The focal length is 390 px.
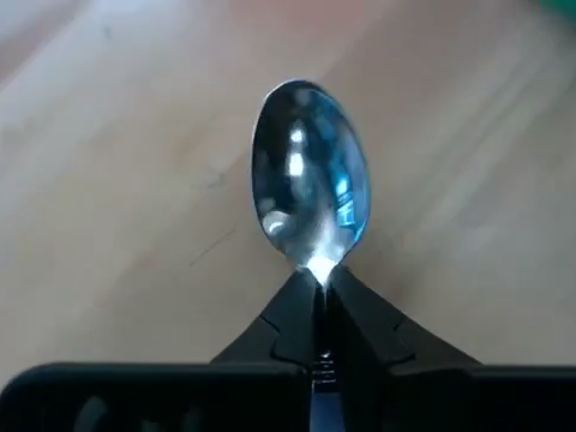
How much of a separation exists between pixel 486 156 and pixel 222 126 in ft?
0.28

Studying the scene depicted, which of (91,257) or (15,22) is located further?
(15,22)

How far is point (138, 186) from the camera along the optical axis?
0.13 meters

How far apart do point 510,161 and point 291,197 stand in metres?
0.07

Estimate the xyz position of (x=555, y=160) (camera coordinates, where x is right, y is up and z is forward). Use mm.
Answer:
(83, 17, 119)

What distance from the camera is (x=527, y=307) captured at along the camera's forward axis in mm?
112

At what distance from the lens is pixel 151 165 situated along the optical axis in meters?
0.13

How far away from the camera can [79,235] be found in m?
0.13

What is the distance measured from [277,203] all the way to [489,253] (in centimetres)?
6.5

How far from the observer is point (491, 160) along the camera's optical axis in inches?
4.78

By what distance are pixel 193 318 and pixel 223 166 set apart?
0.164 ft

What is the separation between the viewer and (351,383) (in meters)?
0.08

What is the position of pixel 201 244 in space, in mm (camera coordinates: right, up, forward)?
(-28, -9, 125)

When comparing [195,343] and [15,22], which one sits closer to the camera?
[195,343]

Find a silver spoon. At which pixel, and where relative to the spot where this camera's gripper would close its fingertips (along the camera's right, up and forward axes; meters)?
(309,169), offset (-0.004, 0.034, 0.007)

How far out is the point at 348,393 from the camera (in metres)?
0.08

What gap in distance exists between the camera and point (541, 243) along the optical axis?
0.377ft
